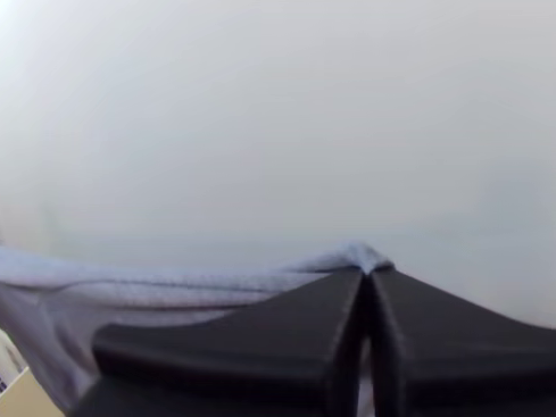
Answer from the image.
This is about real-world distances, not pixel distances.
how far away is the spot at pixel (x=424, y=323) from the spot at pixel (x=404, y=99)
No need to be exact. roughly 336 mm
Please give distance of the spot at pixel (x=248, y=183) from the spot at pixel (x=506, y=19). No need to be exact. roughly 341 mm
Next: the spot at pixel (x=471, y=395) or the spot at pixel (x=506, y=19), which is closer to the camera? the spot at pixel (x=471, y=395)
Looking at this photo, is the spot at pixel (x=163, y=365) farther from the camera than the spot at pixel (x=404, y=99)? no
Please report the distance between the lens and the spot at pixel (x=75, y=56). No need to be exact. roughly 520 mm
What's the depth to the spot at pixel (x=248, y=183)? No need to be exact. roughly 481 mm
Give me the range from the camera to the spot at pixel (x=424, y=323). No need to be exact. roughly 54 mm
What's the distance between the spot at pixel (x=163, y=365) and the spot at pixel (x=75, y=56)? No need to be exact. roughly 621 mm
